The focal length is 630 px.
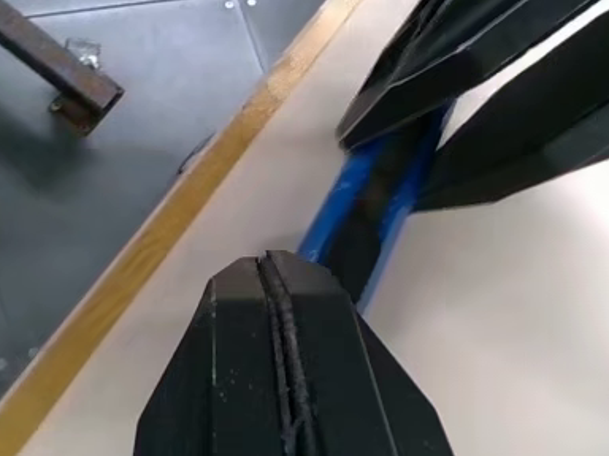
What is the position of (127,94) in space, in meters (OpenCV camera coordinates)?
(-0.255, -0.194, 0.881)

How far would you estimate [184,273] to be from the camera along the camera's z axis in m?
0.103

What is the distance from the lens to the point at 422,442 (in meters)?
0.062

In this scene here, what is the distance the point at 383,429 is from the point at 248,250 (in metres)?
0.051

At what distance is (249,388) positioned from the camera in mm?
63

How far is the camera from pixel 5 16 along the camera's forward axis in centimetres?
70.8

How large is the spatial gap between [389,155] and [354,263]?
0.071 ft

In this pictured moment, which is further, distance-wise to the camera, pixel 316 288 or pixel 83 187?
pixel 83 187

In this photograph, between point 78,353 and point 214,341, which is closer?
point 214,341

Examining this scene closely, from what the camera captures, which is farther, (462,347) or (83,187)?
(83,187)

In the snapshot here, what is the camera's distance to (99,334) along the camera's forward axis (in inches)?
3.74

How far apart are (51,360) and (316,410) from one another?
0.164 ft

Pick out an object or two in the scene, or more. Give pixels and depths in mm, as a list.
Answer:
- cutter (379,198): 116 mm

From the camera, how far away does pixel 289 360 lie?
67 mm

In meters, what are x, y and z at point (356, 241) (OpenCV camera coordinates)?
(0.009, 0.002, 0.113)

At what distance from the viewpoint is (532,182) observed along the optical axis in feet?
0.365

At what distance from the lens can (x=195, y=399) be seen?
0.064 metres
